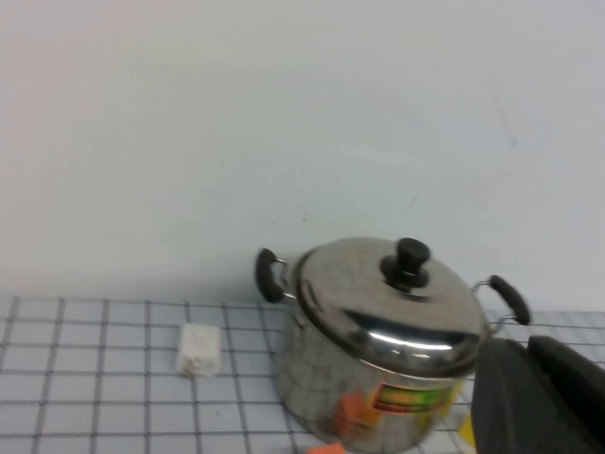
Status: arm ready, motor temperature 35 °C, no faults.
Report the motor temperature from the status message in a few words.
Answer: 35 °C
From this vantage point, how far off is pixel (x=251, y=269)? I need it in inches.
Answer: 29 inches
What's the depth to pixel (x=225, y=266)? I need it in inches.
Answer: 29 inches
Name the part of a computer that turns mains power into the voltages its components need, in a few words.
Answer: The power supply unit
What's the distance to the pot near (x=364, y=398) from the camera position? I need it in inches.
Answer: 21 inches
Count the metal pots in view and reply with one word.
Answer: One
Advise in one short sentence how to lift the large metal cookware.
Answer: Hold it by both black side handles and keep it level.
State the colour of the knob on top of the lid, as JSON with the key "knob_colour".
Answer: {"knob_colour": "black"}
